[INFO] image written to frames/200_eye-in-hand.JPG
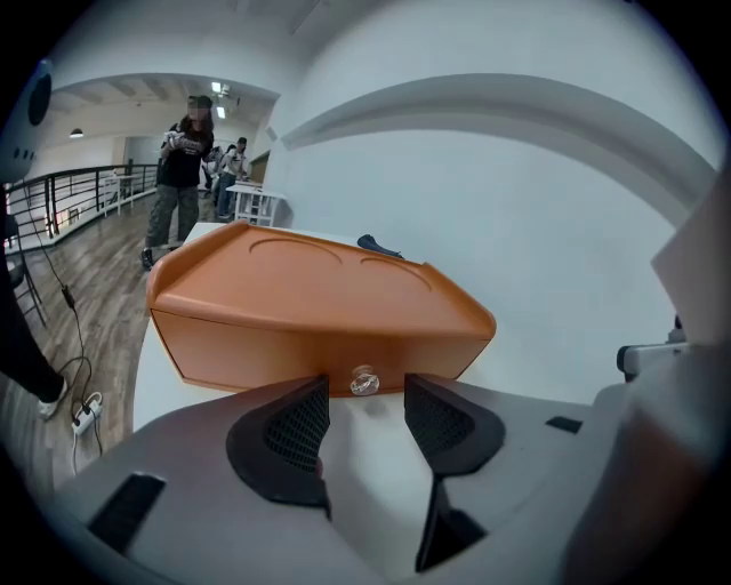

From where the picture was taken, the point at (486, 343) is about 13.2 centimeters away.
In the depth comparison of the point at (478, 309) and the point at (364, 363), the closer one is the point at (364, 363).
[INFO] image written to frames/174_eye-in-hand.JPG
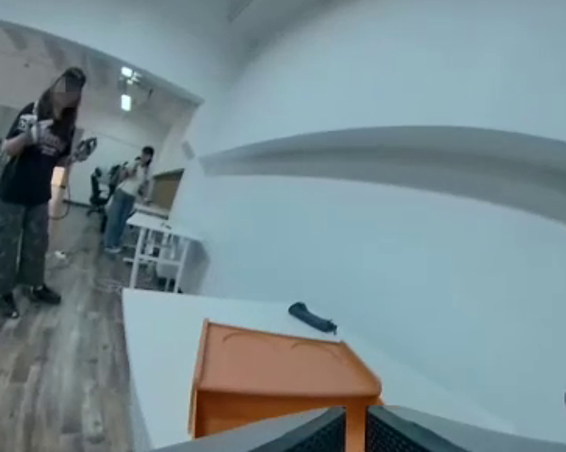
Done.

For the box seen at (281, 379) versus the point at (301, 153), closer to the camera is the box seen at (281, 379).
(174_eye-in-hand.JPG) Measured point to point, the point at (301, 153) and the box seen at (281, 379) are 134.4 centimeters apart.
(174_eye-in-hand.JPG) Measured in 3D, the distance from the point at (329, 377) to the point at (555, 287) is 67.3 centimeters.
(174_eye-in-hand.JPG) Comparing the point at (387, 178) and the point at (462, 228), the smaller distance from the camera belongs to the point at (462, 228).
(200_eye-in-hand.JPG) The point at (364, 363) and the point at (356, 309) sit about 3.4 centimeters from each other.
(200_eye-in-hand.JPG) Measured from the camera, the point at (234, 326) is 6.8 centimeters away.
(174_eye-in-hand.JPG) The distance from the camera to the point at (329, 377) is 26.5 centimeters.
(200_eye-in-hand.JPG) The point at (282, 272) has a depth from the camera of 10.4 centimeters.
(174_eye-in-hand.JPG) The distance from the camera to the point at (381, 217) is 87.8 centimeters.
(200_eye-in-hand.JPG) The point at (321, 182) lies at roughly 122.2 centimeters from the camera.
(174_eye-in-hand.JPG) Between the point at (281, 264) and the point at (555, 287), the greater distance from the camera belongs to the point at (281, 264).
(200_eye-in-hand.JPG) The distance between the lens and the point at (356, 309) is 9.8 centimeters.
